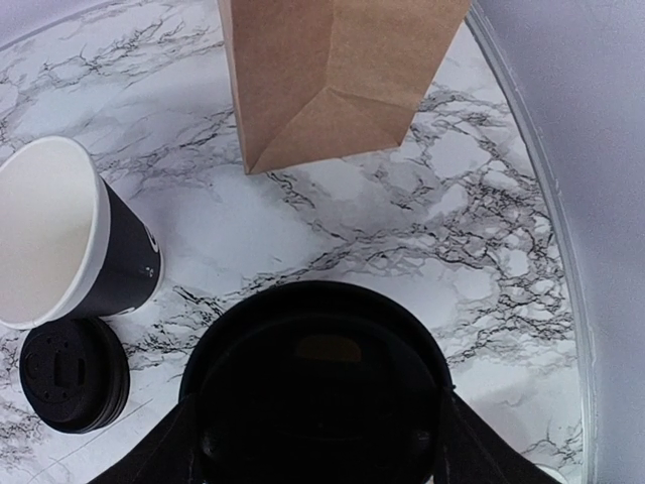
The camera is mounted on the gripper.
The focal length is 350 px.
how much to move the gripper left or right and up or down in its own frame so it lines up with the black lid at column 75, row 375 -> left 0.152 meters and down 0.066 meters
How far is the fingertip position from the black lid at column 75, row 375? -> roughly 0.176 meters
